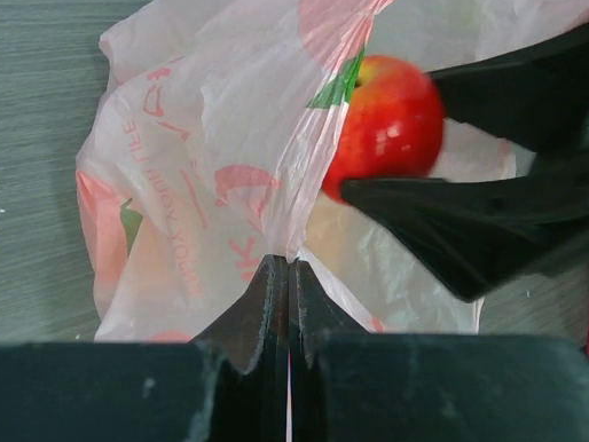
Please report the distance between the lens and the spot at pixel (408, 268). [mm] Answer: 315
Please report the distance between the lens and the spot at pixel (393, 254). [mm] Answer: 318
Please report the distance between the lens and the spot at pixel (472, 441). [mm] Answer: 30
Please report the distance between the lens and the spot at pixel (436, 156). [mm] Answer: 220
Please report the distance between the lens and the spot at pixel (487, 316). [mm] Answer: 507
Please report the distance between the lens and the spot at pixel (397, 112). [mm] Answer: 204
